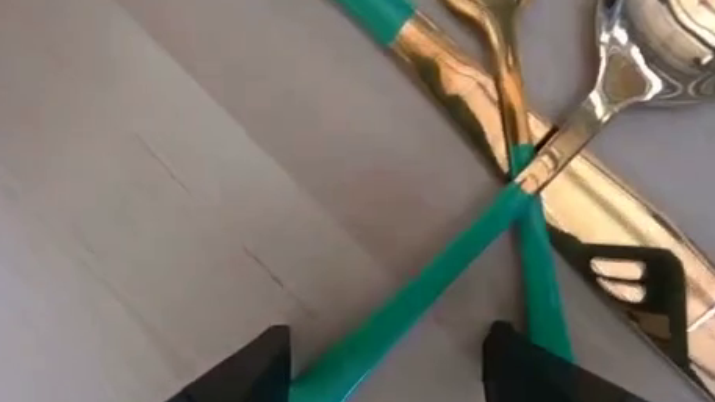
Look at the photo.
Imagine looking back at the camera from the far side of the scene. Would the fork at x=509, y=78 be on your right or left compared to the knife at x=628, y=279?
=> Right
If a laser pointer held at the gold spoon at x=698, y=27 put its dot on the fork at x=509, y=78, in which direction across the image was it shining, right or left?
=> Left
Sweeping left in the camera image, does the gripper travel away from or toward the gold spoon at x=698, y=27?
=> Away from
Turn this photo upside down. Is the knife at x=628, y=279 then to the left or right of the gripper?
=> Left
